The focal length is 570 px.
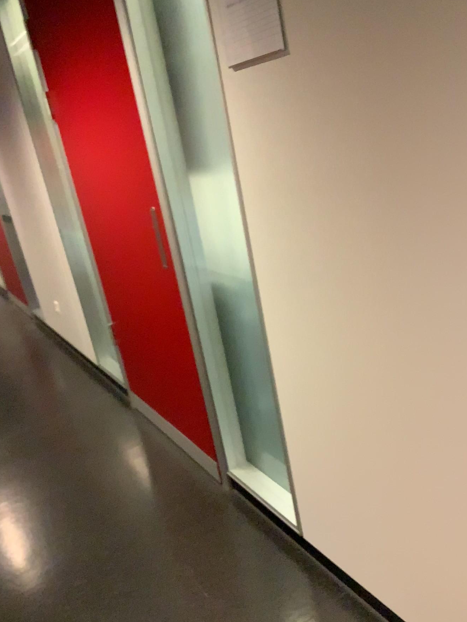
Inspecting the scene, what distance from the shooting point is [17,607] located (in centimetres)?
188

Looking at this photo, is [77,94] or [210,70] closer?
[210,70]

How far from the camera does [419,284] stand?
1054 millimetres

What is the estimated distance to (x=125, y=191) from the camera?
6.98 ft

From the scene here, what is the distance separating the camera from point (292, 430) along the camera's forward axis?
5.37 ft

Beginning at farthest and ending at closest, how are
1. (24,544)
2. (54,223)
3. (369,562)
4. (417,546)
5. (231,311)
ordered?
(54,223)
(24,544)
(231,311)
(369,562)
(417,546)

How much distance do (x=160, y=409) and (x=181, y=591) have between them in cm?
96

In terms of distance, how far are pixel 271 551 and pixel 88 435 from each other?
1305 millimetres

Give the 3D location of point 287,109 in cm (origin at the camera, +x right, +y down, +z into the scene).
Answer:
(11, -43, 120)

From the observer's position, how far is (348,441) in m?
1.42

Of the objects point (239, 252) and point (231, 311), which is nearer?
point (239, 252)

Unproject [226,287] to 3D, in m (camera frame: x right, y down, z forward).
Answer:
(-0.02, -0.08, 1.90)

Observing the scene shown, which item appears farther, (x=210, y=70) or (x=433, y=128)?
(x=210, y=70)

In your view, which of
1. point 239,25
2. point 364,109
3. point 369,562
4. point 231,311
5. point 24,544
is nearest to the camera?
point 364,109

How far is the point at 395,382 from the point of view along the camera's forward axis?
120 cm

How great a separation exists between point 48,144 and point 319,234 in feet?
7.09

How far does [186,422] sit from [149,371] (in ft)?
1.06

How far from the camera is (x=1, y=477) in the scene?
2642 millimetres

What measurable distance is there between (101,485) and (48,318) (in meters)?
2.19

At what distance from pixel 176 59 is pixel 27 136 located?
1.77 m

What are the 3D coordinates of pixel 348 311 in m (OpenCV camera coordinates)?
(0.25, 0.00, 1.25)

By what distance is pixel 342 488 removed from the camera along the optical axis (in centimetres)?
152

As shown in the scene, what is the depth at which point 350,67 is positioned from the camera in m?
1.02
